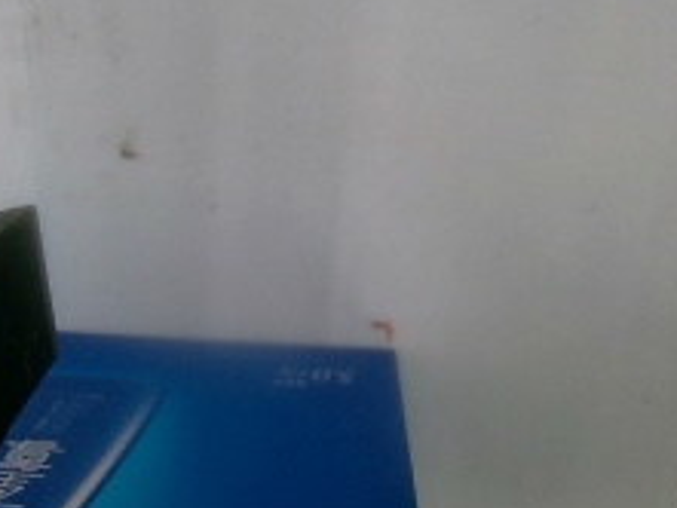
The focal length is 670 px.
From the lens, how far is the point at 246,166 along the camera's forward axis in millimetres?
280

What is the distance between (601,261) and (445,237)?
6.9cm

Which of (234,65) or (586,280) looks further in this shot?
(586,280)

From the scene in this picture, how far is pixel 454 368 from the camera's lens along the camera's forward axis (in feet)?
1.016

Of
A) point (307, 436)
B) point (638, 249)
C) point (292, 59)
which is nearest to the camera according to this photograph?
point (307, 436)

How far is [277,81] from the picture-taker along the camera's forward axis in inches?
10.60

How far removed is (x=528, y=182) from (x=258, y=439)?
15.1cm

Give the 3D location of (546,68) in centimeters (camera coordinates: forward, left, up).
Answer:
(26.7, -8.4, 7.5)

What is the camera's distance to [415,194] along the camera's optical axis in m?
0.284

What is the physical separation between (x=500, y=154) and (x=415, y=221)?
0.149 ft

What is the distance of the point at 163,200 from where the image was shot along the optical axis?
28.5 centimetres

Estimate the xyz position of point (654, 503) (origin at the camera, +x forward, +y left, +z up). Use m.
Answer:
(0.332, -0.151, -0.119)

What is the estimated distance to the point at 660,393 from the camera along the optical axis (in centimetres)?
31.3

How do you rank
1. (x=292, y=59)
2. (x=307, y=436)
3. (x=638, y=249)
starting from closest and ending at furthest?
(x=307, y=436), (x=292, y=59), (x=638, y=249)

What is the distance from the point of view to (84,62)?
0.267 metres

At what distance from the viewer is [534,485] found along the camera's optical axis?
0.329m

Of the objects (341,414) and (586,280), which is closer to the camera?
(341,414)

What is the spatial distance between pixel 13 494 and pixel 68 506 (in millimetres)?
18

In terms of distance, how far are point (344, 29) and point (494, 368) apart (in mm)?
165

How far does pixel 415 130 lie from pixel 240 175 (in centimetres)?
7.6

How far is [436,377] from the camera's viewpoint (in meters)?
0.311

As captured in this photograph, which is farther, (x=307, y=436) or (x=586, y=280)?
(x=586, y=280)

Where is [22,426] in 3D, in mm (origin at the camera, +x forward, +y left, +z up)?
(229, 109, -60)
